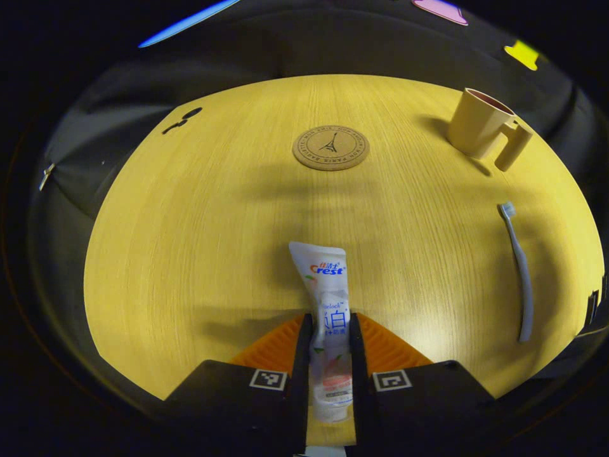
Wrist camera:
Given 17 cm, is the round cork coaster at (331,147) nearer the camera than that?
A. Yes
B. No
B. No
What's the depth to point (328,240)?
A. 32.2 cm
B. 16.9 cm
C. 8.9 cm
B. 16.9 cm
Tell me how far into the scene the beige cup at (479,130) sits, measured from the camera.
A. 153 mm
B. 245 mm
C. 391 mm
A. 153 mm
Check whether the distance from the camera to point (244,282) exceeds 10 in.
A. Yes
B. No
B. No
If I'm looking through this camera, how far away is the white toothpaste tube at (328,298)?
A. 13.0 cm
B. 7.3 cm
A. 13.0 cm
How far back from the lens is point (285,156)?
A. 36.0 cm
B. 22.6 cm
B. 22.6 cm
